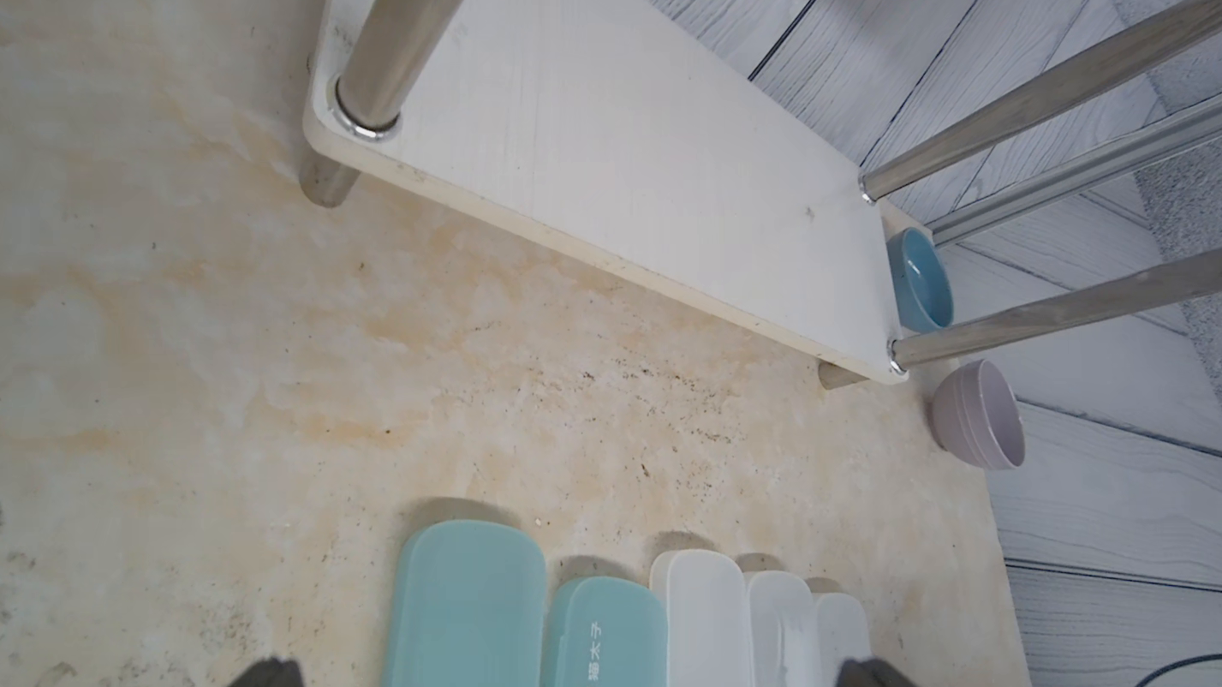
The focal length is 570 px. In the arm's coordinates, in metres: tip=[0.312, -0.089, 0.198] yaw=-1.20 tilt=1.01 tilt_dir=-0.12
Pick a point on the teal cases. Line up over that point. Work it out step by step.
Teal cases: at (467, 678)
Spot straight below the gripper: (280, 628)
Gap right in the image ≈ 0.077 m
Gap up in the image ≈ -0.020 m
Image right, in the arm's axes = (cos(yaw), sin(yaw)) = (cos(-1.20), sin(-1.20)) = (0.362, -0.932)
Image up, in the arm's axes = (-sin(yaw), cos(yaw)) = (0.932, 0.362)
Move = gap right * image right + gap up * image up = 0.077 * (0.362, -0.932) + (-0.020) * (0.932, 0.362) = (0.009, -0.079) m
New position = tip + move = (0.312, -0.089) + (0.009, -0.079) = (0.321, -0.168) m
Length of the move = sqrt(0.009^2 + (-0.079)^2) = 0.080 m
Lined up before the move (within 0.02 m)? 0.080 >= 0.02, so no
